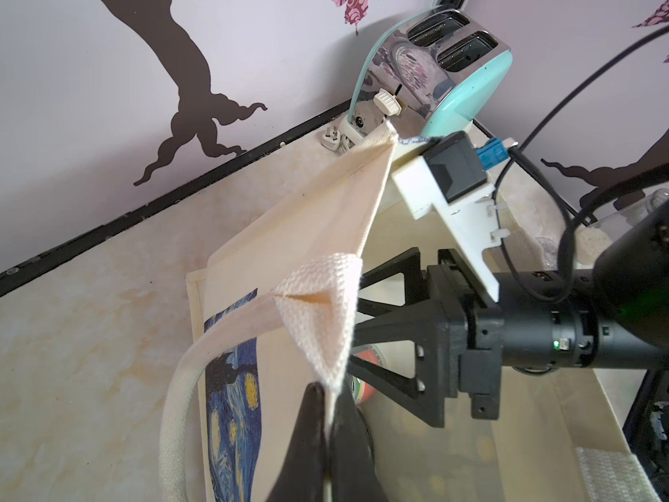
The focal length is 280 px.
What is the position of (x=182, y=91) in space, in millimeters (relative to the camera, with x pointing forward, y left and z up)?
(376, 215, 210)

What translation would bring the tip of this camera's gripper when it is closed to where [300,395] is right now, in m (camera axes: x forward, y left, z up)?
(0.060, 0.015, -0.028)

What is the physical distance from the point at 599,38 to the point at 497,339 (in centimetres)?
68.9

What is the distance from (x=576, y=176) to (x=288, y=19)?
712 millimetres

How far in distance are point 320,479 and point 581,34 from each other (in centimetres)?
80.0

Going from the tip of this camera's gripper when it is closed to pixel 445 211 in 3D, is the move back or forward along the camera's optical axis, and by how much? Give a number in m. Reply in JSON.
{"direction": "forward", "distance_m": 0.064}

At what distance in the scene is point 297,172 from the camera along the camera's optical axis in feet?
1.696

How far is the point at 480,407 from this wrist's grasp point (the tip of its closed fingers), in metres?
0.113

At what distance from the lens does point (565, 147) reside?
2.179ft

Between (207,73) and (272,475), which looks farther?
(207,73)

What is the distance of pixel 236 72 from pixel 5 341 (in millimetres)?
451

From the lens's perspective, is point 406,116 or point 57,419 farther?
point 406,116

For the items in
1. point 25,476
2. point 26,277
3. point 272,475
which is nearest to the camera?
point 272,475

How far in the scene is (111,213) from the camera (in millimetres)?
418

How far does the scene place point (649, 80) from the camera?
0.511 m

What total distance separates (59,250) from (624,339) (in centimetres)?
60.1

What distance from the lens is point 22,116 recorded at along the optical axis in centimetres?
27.5

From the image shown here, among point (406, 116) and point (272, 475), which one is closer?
point (272, 475)

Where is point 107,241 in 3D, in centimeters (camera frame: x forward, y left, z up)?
(39.9, 33.7, 1.4)

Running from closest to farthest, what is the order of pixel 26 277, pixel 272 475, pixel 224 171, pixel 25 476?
1. pixel 272 475
2. pixel 25 476
3. pixel 26 277
4. pixel 224 171

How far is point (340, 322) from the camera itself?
8.7 cm

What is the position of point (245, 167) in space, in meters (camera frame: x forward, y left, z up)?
(0.499, 0.163, 0.143)

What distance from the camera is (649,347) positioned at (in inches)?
6.39

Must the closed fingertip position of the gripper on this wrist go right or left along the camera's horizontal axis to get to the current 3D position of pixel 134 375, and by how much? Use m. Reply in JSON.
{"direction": "left", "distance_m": 0.249}

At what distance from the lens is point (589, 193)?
0.678 metres

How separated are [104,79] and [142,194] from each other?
171 millimetres

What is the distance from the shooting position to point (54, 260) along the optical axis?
0.378 meters
